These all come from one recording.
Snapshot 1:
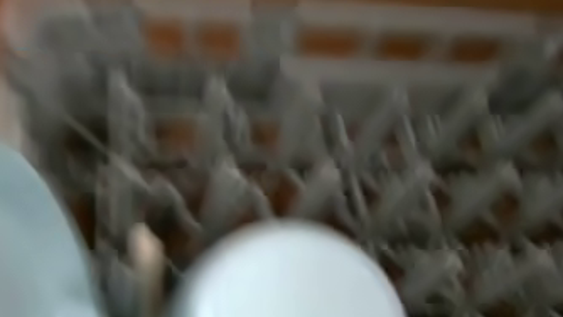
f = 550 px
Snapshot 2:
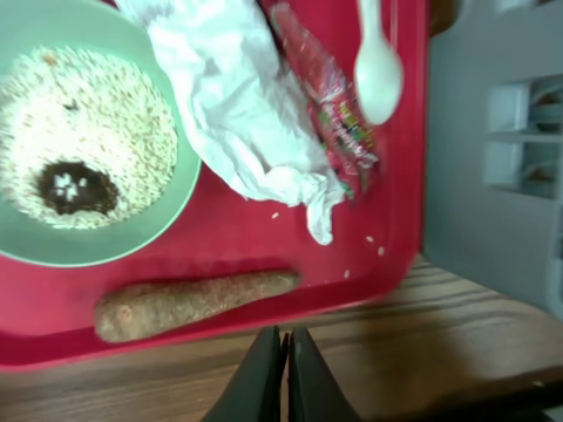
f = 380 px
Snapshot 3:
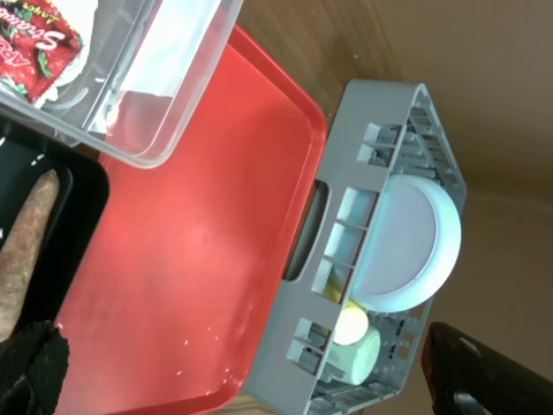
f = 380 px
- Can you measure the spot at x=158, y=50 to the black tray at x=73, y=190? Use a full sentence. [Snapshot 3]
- The spot at x=158, y=50 and the black tray at x=73, y=190 sit about 0.121 m from each other.
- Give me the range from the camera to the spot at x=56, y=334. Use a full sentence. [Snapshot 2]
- The camera is separated from the spot at x=56, y=334 by 0.228 m.
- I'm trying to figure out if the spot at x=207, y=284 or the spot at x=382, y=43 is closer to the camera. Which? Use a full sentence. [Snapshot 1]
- For the spot at x=207, y=284 versus the spot at x=382, y=43, closer to the camera is the spot at x=207, y=284.
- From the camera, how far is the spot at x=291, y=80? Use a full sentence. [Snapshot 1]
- In camera coordinates, the spot at x=291, y=80 has a depth of 0.361 m.
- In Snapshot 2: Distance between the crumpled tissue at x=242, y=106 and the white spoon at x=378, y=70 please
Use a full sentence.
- The Euclidean distance from the crumpled tissue at x=242, y=106 to the white spoon at x=378, y=70 measures 0.099 m.
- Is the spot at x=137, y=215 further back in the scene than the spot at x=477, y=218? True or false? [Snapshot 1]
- false
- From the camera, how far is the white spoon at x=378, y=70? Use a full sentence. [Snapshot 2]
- The camera depth at the white spoon at x=378, y=70 is 0.240 m.
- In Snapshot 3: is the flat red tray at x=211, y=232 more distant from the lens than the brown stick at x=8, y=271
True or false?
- true
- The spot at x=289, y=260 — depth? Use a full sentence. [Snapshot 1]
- The spot at x=289, y=260 has a depth from the camera of 0.249 m.
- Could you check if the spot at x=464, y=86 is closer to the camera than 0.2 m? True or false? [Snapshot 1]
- false
